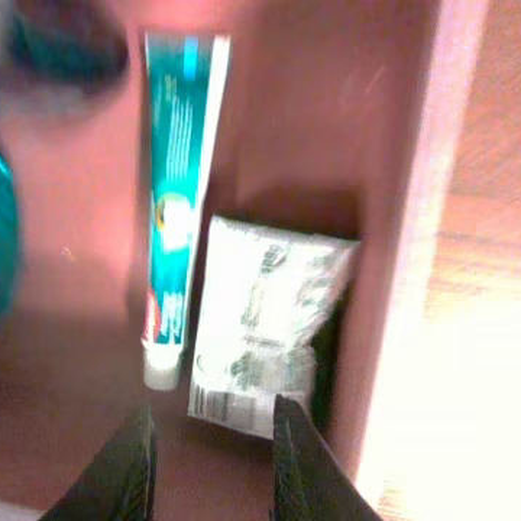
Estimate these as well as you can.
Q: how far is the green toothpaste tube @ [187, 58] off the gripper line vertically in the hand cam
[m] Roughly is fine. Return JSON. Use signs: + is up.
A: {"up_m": 0.07}
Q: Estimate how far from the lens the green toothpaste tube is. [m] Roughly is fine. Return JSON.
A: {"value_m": 0.19}
